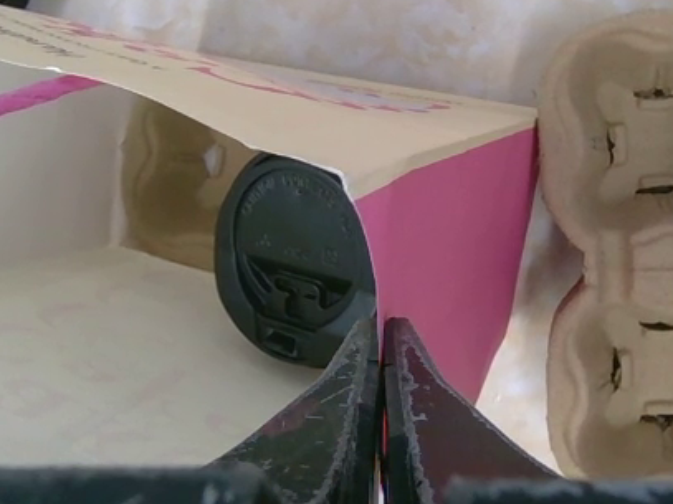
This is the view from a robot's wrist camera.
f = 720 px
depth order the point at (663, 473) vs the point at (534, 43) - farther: The point at (534, 43).
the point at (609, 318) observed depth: 0.33 metres.
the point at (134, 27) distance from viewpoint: 0.44 metres.
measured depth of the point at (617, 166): 0.33 metres.
